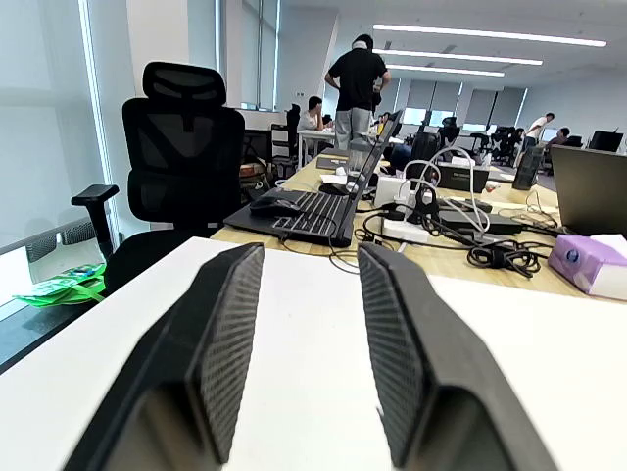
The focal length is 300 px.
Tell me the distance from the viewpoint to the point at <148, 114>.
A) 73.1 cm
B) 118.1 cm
B
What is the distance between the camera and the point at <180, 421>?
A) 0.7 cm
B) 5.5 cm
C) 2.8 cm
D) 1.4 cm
B
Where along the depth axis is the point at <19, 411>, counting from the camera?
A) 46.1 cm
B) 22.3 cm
B
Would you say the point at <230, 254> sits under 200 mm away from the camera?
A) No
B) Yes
B
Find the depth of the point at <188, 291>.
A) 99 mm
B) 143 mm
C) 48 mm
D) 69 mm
D
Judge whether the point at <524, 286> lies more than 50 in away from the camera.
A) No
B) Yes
A
